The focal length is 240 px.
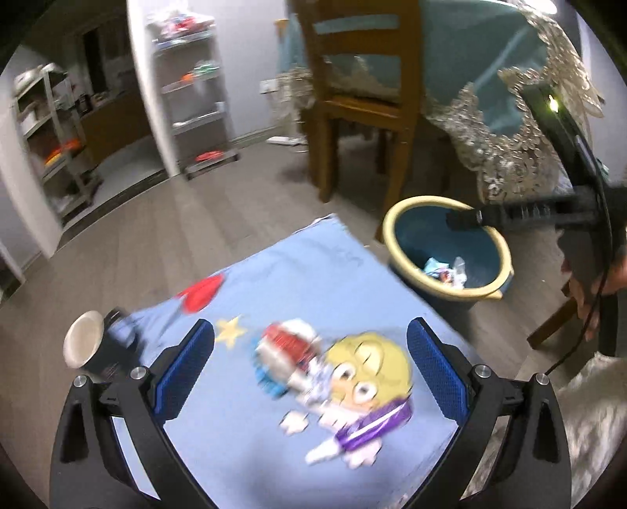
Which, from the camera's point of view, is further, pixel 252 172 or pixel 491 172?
pixel 252 172

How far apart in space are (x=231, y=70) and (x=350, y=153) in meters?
0.92

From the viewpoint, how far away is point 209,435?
22.0 centimetres

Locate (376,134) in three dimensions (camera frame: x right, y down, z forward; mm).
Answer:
(460, -855, 1497)

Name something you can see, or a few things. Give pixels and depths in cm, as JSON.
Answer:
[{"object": "red wrapper", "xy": [288, 349], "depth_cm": 25.9}]

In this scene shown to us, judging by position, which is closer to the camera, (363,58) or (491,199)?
(491,199)

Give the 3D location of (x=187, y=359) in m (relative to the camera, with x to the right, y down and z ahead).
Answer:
(-0.050, 0.042, 0.082)

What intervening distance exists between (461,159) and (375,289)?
0.42m

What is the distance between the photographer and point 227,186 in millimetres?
1109

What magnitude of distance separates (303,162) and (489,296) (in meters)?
1.12

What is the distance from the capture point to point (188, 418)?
9.18 inches

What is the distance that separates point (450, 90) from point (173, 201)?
48.66 inches

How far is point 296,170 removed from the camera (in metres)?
1.16

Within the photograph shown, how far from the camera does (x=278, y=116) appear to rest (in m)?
0.80

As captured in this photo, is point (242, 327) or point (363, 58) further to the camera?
point (363, 58)

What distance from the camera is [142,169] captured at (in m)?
1.54

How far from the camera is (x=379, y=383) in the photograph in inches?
10.33

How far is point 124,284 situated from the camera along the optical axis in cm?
71.2
